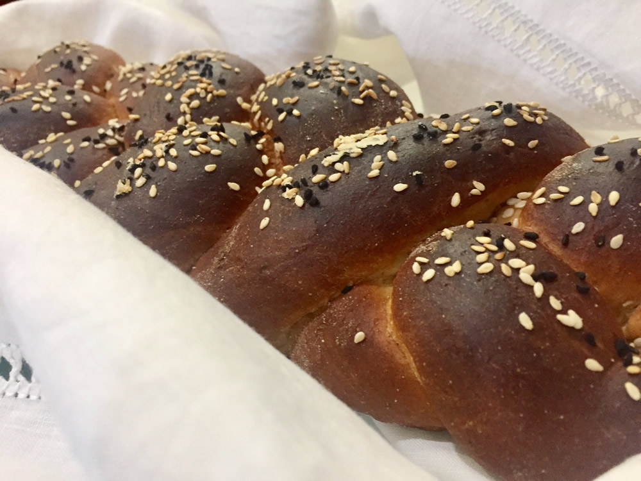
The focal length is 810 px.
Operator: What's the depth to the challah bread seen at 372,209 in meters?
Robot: 0.194
